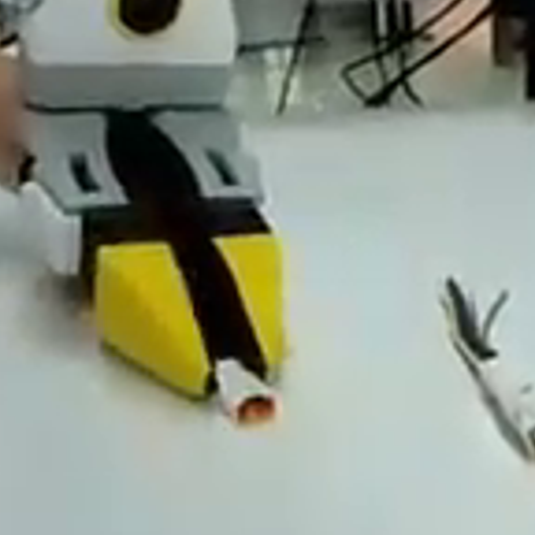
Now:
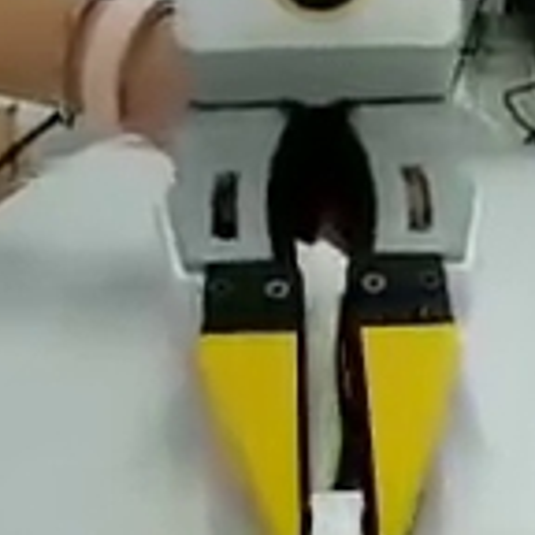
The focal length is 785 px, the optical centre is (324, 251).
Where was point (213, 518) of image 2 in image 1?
[136, 407]
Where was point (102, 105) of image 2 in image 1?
moved
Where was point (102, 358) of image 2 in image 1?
[8, 305]
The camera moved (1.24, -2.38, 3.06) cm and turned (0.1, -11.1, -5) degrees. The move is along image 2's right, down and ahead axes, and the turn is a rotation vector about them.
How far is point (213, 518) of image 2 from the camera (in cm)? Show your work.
Same point in image 1: (136, 407)
Lens distortion: too large to triangulate
Depth by eye ≈ 17.5 cm
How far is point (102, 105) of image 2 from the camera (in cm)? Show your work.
Same point in image 1: it moved, so can't triangulate
Depth by eye ≈ 28.1 cm
